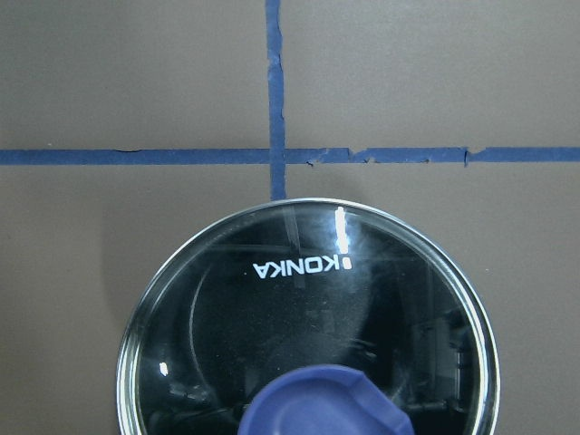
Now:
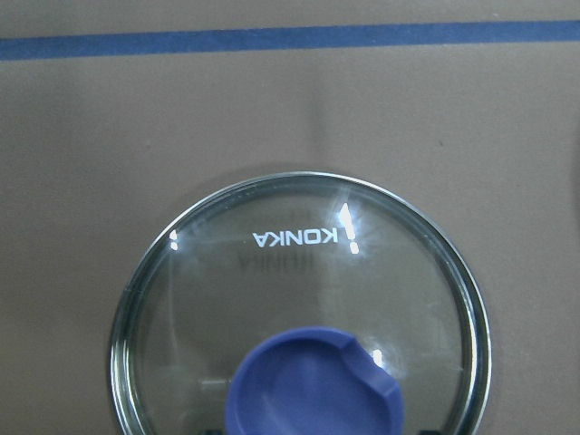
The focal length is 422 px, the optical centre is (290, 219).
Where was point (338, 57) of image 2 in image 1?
out of view
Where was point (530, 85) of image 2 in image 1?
[72, 198]
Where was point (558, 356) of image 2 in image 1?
[94, 395]
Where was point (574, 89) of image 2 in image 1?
[106, 201]
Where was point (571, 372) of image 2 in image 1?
[103, 407]
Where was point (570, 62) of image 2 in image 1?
[103, 181]
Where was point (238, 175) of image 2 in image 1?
out of view
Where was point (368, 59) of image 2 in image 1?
out of view
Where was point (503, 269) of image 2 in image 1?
[51, 331]
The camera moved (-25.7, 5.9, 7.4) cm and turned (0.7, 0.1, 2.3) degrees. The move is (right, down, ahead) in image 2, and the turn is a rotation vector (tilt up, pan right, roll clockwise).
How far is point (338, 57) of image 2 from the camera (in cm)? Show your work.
Match in image 1: out of view, so can't triangulate
Estimated depth ≈ 19.6 cm
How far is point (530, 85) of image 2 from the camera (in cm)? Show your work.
Match in image 1: (72, 198)
Lens distortion: small
With the camera's turn undone = (72, 198) rotated by (-0.7, -0.1, -2.3) degrees = (71, 212)
Disparity in x = 71 - 530 = -459 px
Pixels from centre = 71 - 290 = -219 px
Depth = (focal length × move right - pixels from centre × move ahead) / disparity = (422 × (-25.7) - (-219) × 7.4) / (-459) = (-10845.4 - (-1620.6)) / (-459) = -9224.8 / (-459) = 20.1 cm
